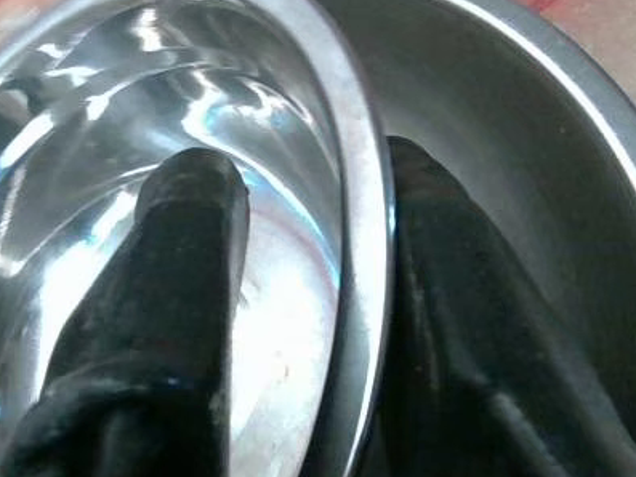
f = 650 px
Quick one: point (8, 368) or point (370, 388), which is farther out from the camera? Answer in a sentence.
Of the two, point (370, 388) and point (8, 368), the farther is point (8, 368).
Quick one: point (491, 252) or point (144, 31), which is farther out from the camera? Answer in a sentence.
Of the two, point (144, 31) and point (491, 252), the farther is point (144, 31).
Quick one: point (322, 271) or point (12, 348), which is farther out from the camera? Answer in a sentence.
Of the two, point (12, 348) and point (322, 271), the farther is point (12, 348).
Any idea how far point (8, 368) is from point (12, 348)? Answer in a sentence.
Point (8, 368) and point (12, 348) sit about 5 mm from each other.
